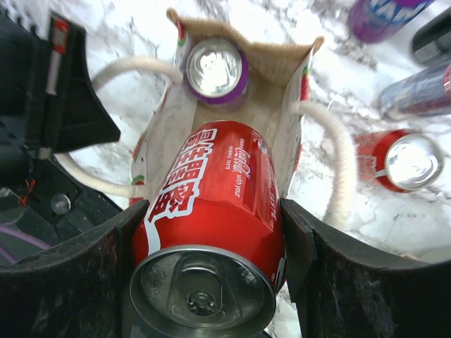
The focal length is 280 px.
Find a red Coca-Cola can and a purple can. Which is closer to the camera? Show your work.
Red Coca-Cola can: pixel (208, 248), depth ≈ 9.2 cm
Purple can: pixel (216, 66), depth ≈ 26.6 cm
Compare the depths: 9.2 < 26.6
Closer to the camera: red Coca-Cola can
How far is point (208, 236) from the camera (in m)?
0.095
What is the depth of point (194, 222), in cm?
9.8
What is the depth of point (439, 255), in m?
0.369
